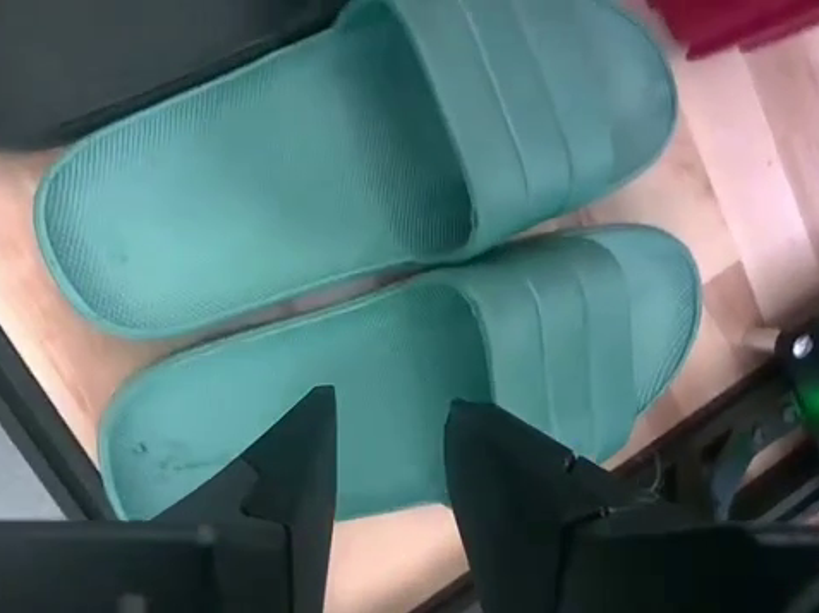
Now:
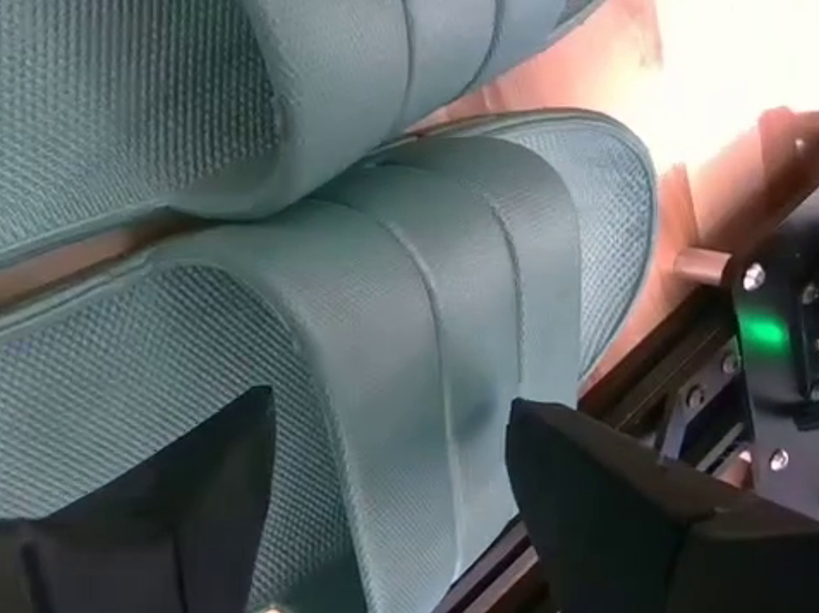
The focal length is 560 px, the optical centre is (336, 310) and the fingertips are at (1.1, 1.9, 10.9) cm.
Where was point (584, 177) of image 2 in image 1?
[640, 264]
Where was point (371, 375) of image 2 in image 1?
[510, 352]
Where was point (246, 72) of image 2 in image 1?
[456, 199]
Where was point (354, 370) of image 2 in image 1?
[499, 344]
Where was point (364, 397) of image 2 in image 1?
[504, 359]
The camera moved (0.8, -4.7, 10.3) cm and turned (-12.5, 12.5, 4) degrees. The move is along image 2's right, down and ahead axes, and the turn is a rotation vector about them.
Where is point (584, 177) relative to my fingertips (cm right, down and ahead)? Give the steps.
Same point in image 1: (640, 264)
Lens distortion: small
With the camera's turn undone = (640, 264) rotated by (12.5, -12.5, -4) degrees = (498, 130)
Disparity in x = 498 - 584 = -86 px
Pixels from centre = 498 - 336 = 162 px
Depth = (focal length × move right - pixels from centre × move ahead) / disparity = (560 × 0.8 - 162 × 10.3) / (-86) = (448 - 1668.6) / (-86) = -1220.6 / (-86) = 14.2 cm
Right of the camera = (x - centre x) × depth / focal length = (584 - 336) × 14.2 / 560 = 6.3 cm
Down from the camera = (y - centre y) × depth / focal length = (177 - 310) × 14.2 / 560 = -3.4 cm
Offset = (right, down, depth) - fingertips = (6.3, -3.4, 14.2) - (1.1, 1.9, 10.9) = (5.2, -5.3, 3.3) cm
Between the fingers? no
